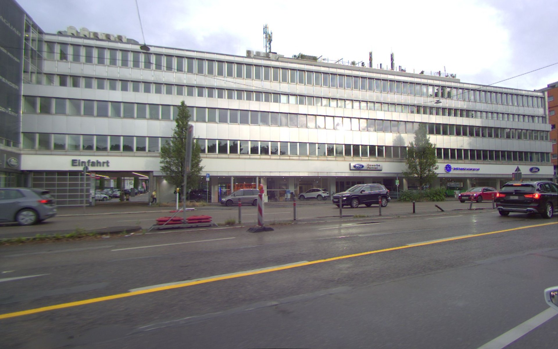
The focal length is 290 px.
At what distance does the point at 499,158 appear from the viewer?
4552 cm

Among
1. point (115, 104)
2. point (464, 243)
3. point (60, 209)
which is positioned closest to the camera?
point (464, 243)

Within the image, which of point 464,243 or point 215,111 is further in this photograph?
point 215,111

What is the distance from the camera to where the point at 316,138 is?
3656 cm

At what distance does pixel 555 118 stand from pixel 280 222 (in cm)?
10367

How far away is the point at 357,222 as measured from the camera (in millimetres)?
10443

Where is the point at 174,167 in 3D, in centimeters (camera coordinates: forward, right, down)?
(3165, -1178, -100)

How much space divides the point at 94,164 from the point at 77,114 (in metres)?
5.17

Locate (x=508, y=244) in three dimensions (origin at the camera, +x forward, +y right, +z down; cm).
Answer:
(673, 536, 153)

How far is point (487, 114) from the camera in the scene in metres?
50.3

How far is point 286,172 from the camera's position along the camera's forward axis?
35.2m

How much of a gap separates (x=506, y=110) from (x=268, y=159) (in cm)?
4610

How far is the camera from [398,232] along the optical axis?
8.34 m

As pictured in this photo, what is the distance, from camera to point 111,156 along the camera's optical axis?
1178 inches

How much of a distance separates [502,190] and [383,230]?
27.0 feet

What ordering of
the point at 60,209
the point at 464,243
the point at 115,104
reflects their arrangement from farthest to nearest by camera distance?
the point at 115,104 → the point at 60,209 → the point at 464,243

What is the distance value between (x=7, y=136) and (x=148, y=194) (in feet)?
42.4

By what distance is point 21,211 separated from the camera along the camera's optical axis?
11624 mm

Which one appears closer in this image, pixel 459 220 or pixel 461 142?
pixel 459 220

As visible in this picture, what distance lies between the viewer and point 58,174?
29.1m

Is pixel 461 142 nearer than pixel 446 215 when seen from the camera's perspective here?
No

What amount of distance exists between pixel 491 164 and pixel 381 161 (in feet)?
65.2

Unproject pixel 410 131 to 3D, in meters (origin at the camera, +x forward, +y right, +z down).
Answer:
(40.76, 18.47, -6.13)
